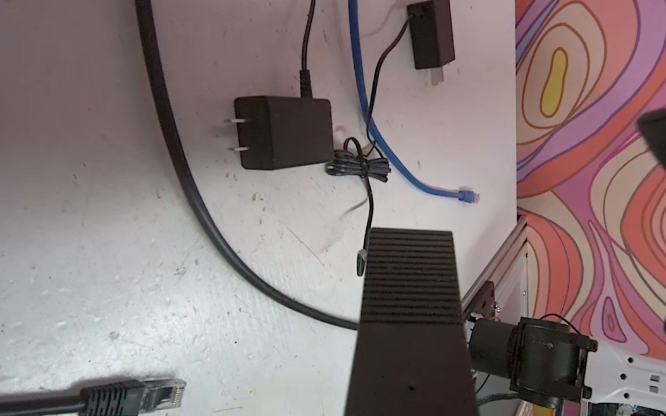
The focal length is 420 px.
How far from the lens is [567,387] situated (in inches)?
15.28

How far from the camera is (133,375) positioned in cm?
20.7

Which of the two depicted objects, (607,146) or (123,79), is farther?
(607,146)

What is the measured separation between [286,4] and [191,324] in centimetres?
17.5

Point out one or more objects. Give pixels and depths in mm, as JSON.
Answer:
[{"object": "black network plug", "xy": [133, 399], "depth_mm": 198}]

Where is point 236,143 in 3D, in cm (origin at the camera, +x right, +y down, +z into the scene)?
(-4.9, -3.1, 24.4)

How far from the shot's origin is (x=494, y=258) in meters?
0.601

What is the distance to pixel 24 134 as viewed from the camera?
0.579ft

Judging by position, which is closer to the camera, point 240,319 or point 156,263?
point 156,263

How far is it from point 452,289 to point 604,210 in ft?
2.212

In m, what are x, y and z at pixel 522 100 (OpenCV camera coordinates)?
(0.314, -0.165, 0.676)

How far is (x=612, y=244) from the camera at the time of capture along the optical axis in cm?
64.1

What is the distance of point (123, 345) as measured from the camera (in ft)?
0.667

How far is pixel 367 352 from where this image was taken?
0.275ft

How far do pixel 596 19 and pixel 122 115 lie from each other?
633 mm

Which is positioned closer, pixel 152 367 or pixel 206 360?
pixel 152 367

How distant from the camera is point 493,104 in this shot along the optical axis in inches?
21.47

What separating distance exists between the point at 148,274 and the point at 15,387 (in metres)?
0.059
